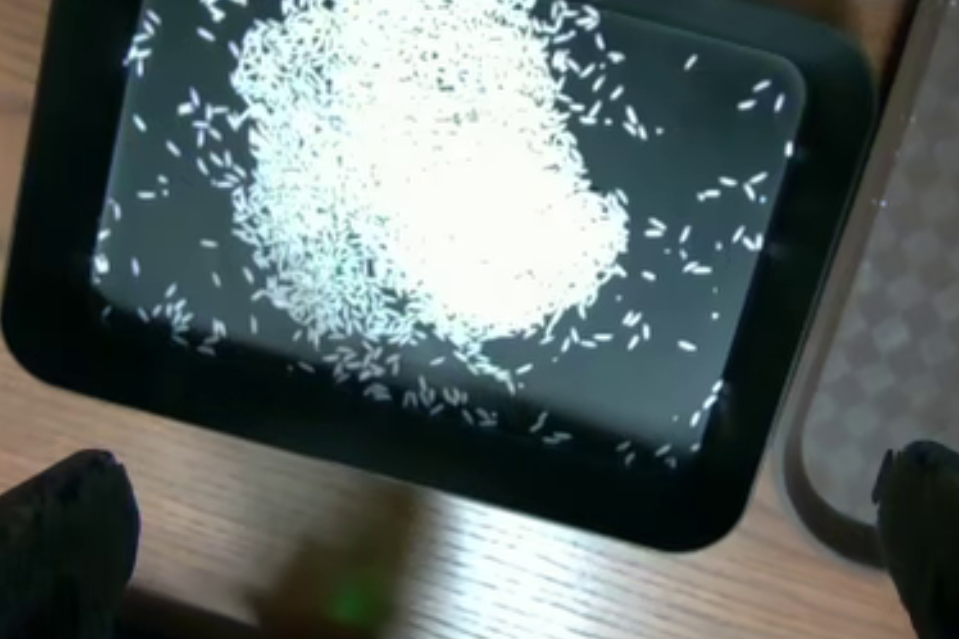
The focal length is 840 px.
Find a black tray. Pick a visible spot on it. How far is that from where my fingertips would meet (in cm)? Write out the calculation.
Where the fingertips would meet: pixel (489, 490), depth ≈ 9.5 cm
Black tray: pixel (244, 383), depth ≈ 32.7 cm
Ahead = object depth - fingertip depth = 32.7 - 9.5 = 23.2 cm
Right of the fingertips ≈ -9.9 cm
Down from the fingertips ≈ 4.0 cm
Straight-line distance = sqrt(ahead^2 + right^2 + down^2) = sqrt(23.2^2 + (-9.9)^2 + 4.0^2) = 25.5 cm
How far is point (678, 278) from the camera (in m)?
0.313
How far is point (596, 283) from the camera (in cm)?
31.5
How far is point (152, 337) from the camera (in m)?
0.329
